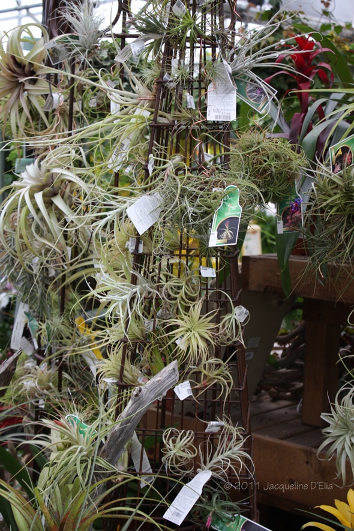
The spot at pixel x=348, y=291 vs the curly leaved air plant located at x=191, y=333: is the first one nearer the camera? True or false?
false

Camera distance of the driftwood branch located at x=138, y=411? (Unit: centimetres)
Somewhere near 141.8 centimetres.

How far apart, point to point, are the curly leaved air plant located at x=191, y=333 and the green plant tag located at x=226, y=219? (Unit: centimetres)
~22.7 centimetres

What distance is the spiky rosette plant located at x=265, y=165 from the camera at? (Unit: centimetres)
146.0 centimetres.

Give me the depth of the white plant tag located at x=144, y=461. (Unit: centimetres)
Somewhere near 155.6 centimetres.

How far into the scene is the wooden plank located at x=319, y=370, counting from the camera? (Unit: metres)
Close to 1.920 metres.

